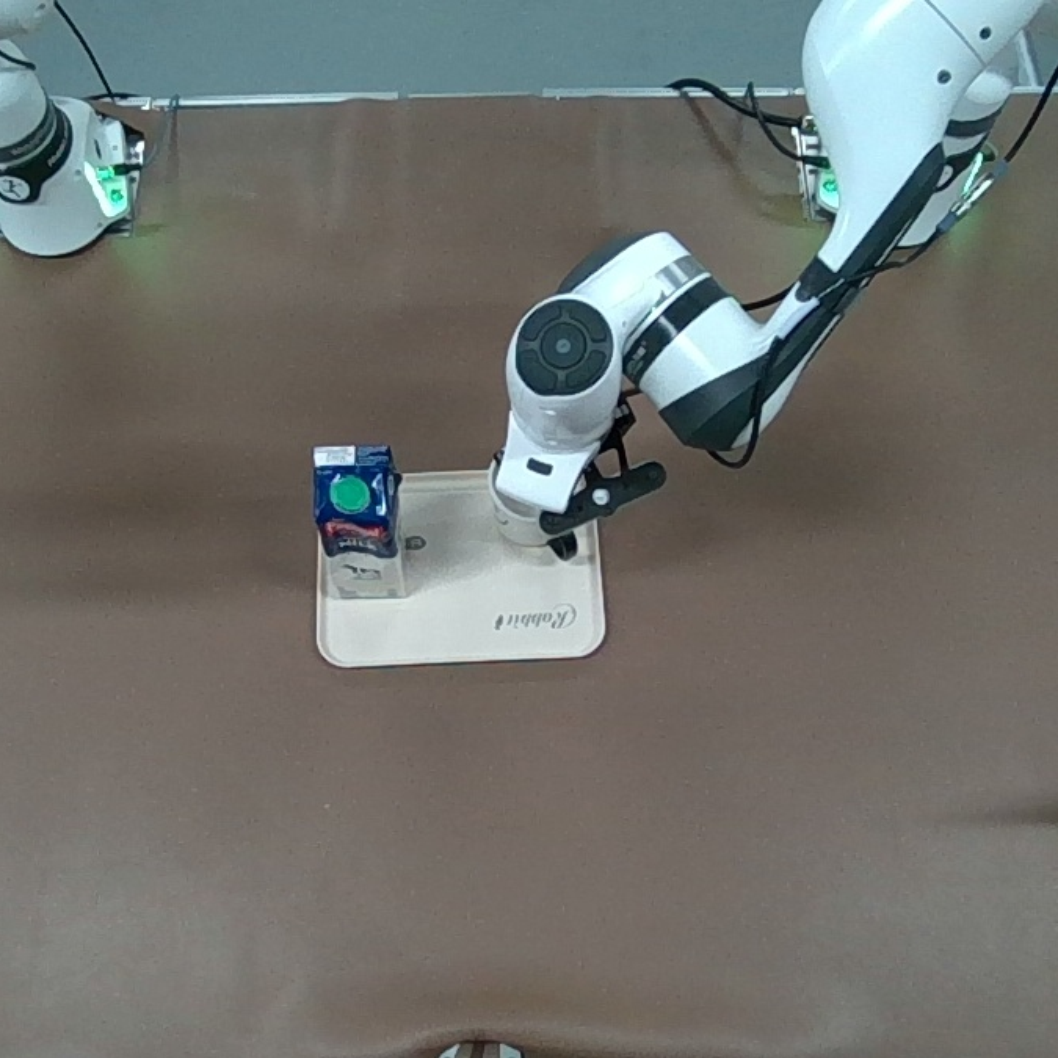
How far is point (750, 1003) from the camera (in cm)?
96.7
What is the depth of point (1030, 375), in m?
1.20
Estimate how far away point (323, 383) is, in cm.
121.5
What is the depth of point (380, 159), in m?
1.32
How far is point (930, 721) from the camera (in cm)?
106.0
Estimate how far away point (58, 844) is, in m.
1.04
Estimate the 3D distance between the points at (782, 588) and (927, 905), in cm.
34.0
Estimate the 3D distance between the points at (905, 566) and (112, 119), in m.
1.11
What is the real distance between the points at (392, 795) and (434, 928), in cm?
13.5
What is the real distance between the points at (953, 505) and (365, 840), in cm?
73.4
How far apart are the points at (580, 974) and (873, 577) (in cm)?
51.7
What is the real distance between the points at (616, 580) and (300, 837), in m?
0.42
